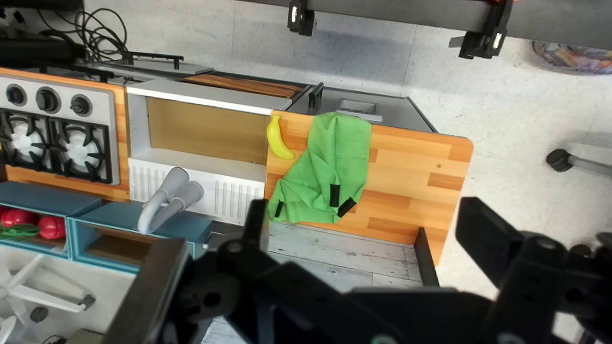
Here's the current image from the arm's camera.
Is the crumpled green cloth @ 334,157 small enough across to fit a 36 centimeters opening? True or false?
True.
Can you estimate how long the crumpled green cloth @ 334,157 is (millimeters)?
Approx. 238 millimeters.
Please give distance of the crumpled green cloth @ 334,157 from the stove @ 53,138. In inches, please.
Approx. 27.2 inches.
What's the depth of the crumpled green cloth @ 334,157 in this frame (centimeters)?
Approx. 68.2 centimeters.
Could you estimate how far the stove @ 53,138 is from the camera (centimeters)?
Approx. 85.2 centimeters.
